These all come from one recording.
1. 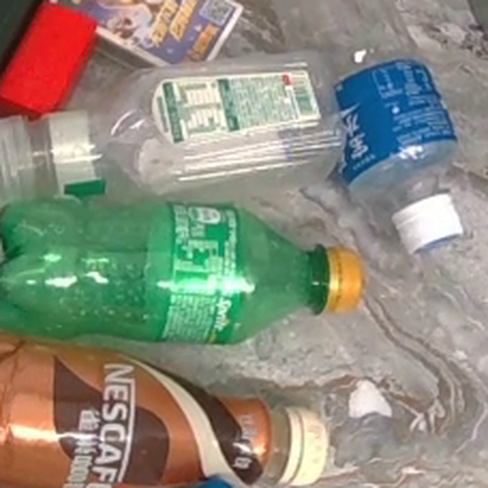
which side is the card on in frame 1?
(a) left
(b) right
a
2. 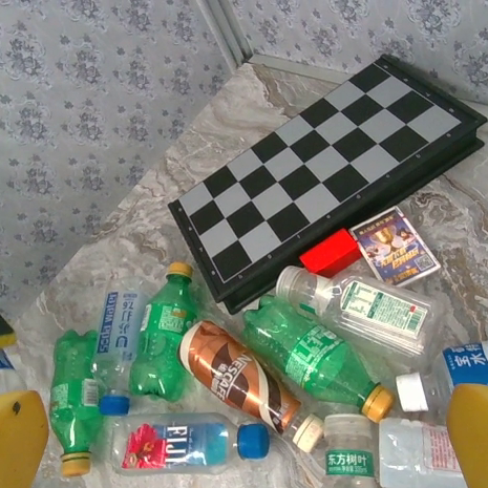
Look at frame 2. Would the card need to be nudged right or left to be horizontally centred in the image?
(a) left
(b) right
a
